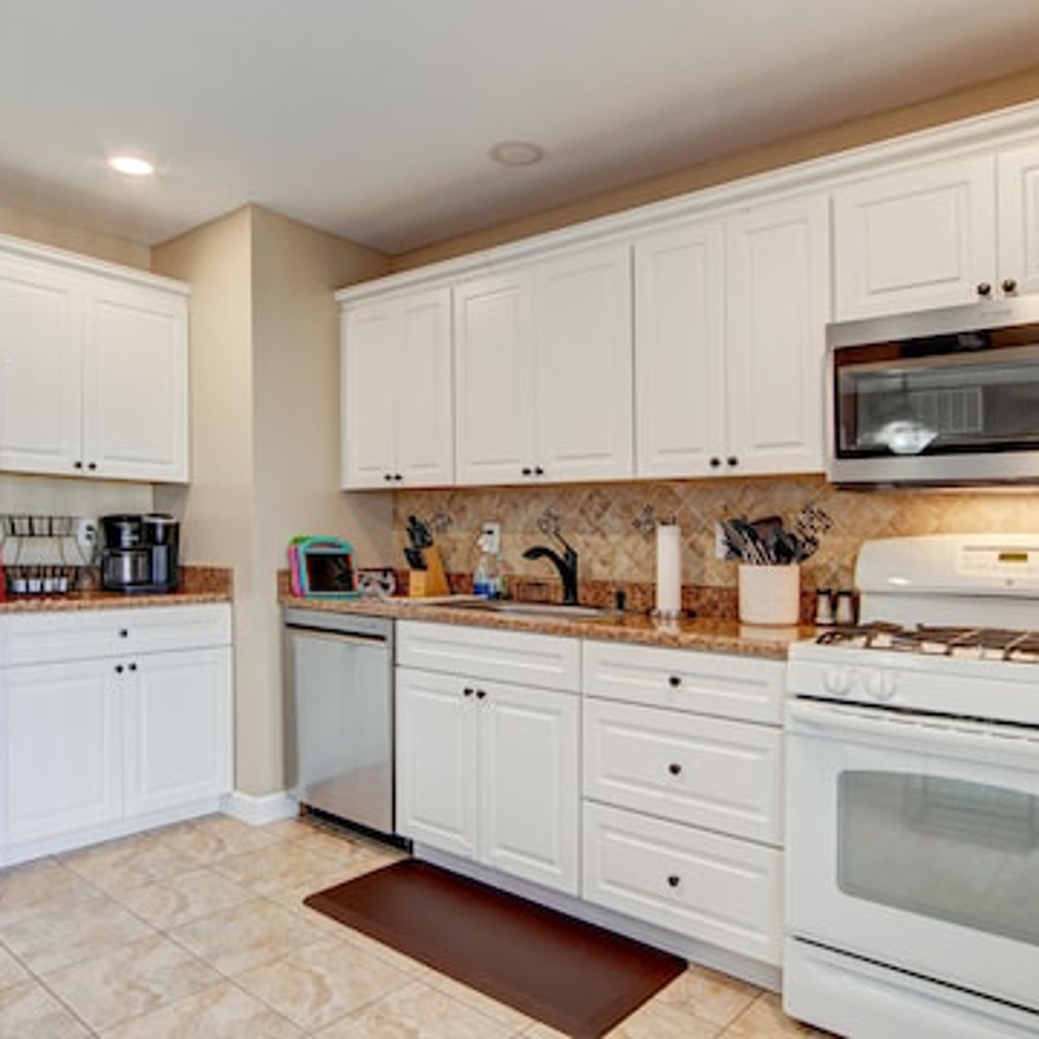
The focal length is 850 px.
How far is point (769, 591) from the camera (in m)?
2.686
